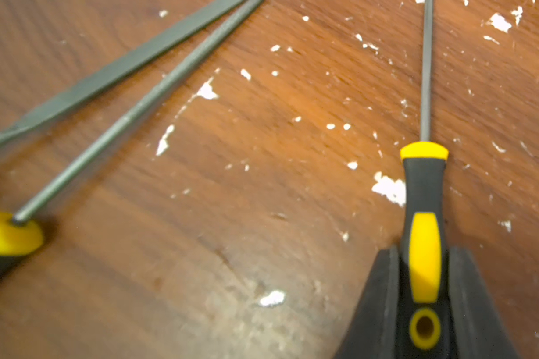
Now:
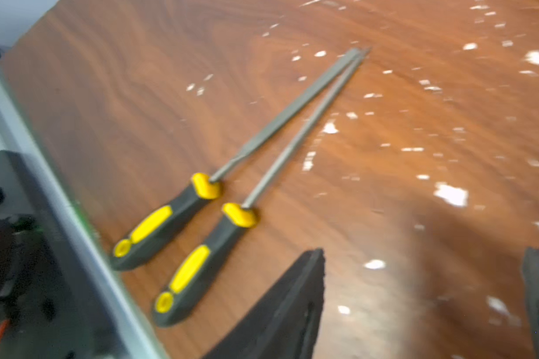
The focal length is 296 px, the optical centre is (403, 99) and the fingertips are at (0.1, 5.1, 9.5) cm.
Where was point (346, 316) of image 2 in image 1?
out of view
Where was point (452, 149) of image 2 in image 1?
[395, 128]
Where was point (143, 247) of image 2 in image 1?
out of view
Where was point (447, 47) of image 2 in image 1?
out of view
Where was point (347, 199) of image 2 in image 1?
[229, 199]
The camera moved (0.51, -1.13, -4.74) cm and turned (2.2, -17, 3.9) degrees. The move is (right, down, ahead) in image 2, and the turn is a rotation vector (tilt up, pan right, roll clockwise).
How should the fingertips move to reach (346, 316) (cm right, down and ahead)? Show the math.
In image 1: out of view, so can't triangulate
Estimated depth ≈ 13.9 cm
Right of the camera ≈ -2.7 cm
Down from the camera ≈ 9.6 cm
From the fingertips = (right, down, depth) - fingertips = (-2.7, 9.6, 13.9) - (0.1, 5.1, 9.5) = (-2.8, 4.5, 4.4) cm
Between the fingers? no
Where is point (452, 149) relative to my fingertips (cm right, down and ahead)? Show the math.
In image 1: (395, 128)
Lens distortion: small
Without the rotation = (395, 128) rotated by (-2.2, 17, -3.9) degrees = (487, 138)
Shift in x = 487 - 452 = 35 px
Pixels from centre = 487 - 403 = 84 px
Depth = (focal length * move right - pixels from centre * move ahead) / shift = (296 * 0.51 - 84 * (-4.74)) / 35 = (150.96 - (-398.16)) / 35 = 549.12 / 35 = 15.7 cm
Right of the camera ≈ 2.6 cm
Down from the camera ≈ 2.5 cm
From the fingertips = (right, down, depth) - fingertips = (2.6, 2.5, 15.7) - (0.1, 5.1, 9.5) = (2.5, -2.6, 6.2) cm
Between the fingers? no
